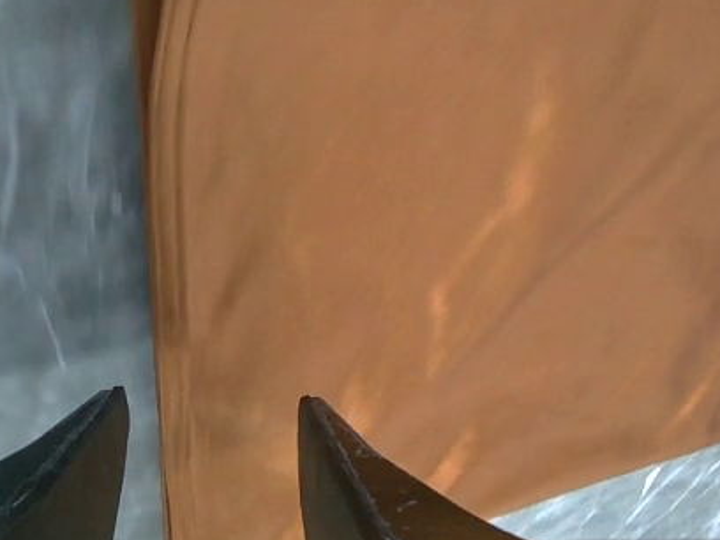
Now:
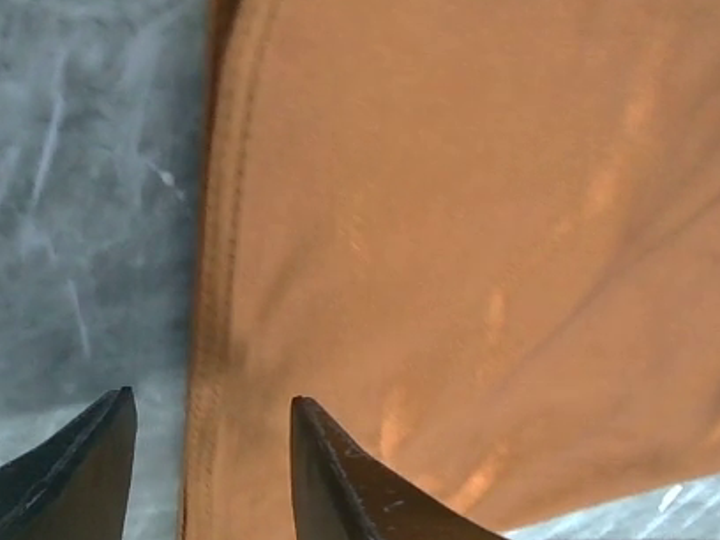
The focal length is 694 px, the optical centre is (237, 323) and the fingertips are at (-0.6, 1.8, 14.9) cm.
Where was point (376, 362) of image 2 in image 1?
[331, 359]
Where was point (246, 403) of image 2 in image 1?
[212, 404]
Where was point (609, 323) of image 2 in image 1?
[551, 311]
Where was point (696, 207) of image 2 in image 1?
[616, 197]
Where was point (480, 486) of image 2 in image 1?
[451, 474]
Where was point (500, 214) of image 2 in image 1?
[427, 215]
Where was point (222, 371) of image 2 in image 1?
[186, 376]
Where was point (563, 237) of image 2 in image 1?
[492, 232]
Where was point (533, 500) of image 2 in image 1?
[508, 487]
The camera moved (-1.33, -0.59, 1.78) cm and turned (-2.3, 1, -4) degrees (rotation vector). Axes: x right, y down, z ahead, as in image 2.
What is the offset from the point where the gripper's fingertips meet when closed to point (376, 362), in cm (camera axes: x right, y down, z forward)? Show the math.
In image 1: (331, 359)
Lens distortion: small
Without the rotation = (331, 359) rotated by (2.3, -1, 4) degrees = (317, 337)
Parallax in x = 317 - 376 = -59 px
Pixels from centre = 317 - 237 = 80 px
Depth = (focal length * move right - pixels from centre * move ahead) / parallax = (694 * (-1.33) - 80 * 1.78) / (-59) = (-923.02 - 142.4) / (-59) = -1065.42 / (-59) = 18.1 cm
Right of the camera = (x - centre x) * depth / focal length = (376 - 237) * 18.1 / 694 = 3.6 cm
Down from the camera = (y - centre y) * depth / focal length = (362 - 323) * 18.1 / 694 = 1.0 cm
Offset = (right, down, depth) - fingertips = (3.6, 1.0, 18.1) - (-0.6, 1.8, 14.9) = (4.2, -0.8, 3.2) cm
Would the fingertips close on that exact spot? no
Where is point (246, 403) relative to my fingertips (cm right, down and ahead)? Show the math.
In image 1: (212, 404)
Lens distortion: small
Without the rotation = (212, 404) rotated by (2.3, -1, 4) degrees = (195, 374)
Parallax in x = 195 - 246 = -51 px
Pixels from centre = 195 - 237 = -42 px
Depth = (focal length * move right - pixels from centre * move ahead) / parallax = (694 * (-1.33) - (-42) * 1.78) / (-51) = (-923.02 - (-74.76)) / (-51) = -848.26 / (-51) = 16.6 cm
Right of the camera = (x - centre x) * depth / focal length = (246 - 237) * 16.6 / 694 = 0.2 cm
Down from the camera = (y - centre y) * depth / focal length = (403 - 323) * 16.6 / 694 = 1.9 cm
Offset = (right, down, depth) - fingertips = (0.2, 1.9, 16.6) - (-0.6, 1.8, 14.9) = (0.8, 0.1, 1.7) cm
Would the fingertips close on that exact spot? maybe
